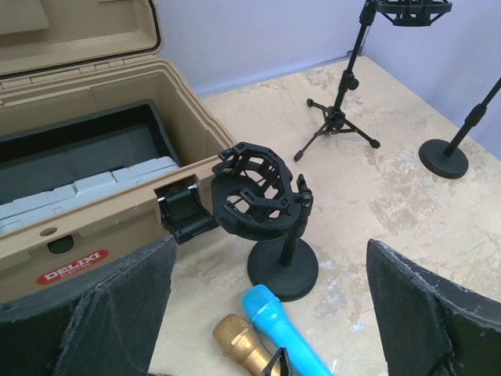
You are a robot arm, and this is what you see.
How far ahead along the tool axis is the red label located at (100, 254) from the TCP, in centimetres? 13.7
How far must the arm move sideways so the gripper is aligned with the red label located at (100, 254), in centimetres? left: 22.6
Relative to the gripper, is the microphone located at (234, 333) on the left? Yes.
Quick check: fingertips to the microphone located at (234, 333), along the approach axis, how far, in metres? 0.062
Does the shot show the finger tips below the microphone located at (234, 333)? No.
